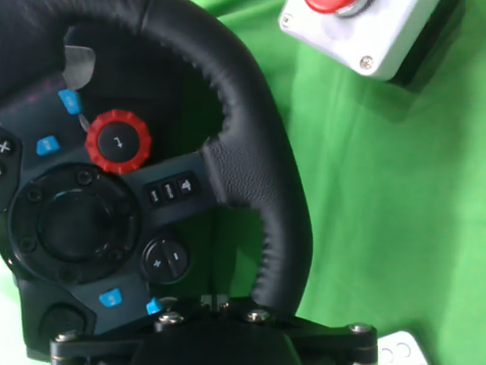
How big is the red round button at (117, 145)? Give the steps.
Actual size ≈ 3.5 cm
Edges: (113, 173), (124, 110)
Size in pixels = √((124 − 113)² + (173 − 110)²) = 64 px
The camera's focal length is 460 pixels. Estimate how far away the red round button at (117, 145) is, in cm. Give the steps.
Distance from the camera = focal length × actual size ÷ size in pixels = 460 × 3.5 ÷ 64 = 25.2 cm
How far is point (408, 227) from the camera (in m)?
0.310
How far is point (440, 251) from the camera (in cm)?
29.9
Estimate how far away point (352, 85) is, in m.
0.328
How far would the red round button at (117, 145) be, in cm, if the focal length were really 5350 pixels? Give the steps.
Distance from the camera = focal length × actual size ÷ size in pixels = 5350 × 3.5 ÷ 64 = 292.6 cm
